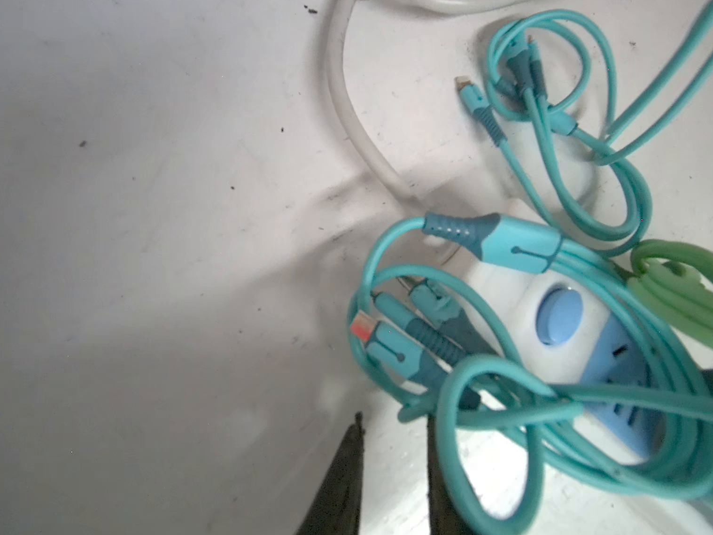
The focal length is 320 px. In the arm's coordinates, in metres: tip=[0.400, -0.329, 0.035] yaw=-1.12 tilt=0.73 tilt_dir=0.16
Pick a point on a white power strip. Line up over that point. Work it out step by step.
White power strip: at (512, 290)
Going straight down, the gripper lands at: (375, 422)
Offset right in the picture: about 0.037 m
Offset up in the picture: about 0.041 m
Picture right, in the arm's axes = (cos(yaw), sin(yaw)) = (cos(-1.12), sin(-1.12)) = (0.436, -0.900)
Picture up, in the arm's axes = (-sin(yaw), cos(yaw)) = (0.900, 0.436)
Move = offset right * picture right + offset up * picture up = 0.037 * (0.436, -0.900) + 0.041 * (0.900, 0.436) = (0.053, -0.015) m
Goal = tip + move = (0.400, -0.329) + (0.053, -0.015) = (0.453, -0.344) m
Length of the move = sqrt(0.053^2 + (-0.015)^2) = 0.055 m
Already lined up (within 0.02 m)? 0.055 >= 0.02, so no
